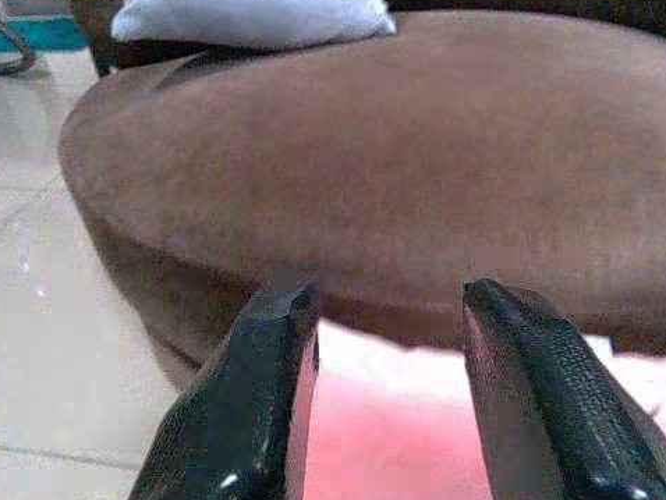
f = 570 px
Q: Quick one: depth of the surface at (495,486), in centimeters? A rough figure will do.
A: Roughly 8cm.
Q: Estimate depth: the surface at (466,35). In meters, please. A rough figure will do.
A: Roughly 0.57m.
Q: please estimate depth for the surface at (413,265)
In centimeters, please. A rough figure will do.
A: Roughly 35cm.
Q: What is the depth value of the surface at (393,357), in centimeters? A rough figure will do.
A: Roughly 31cm.
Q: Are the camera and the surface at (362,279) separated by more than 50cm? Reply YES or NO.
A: NO.
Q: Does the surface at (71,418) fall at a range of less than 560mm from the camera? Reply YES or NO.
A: NO.
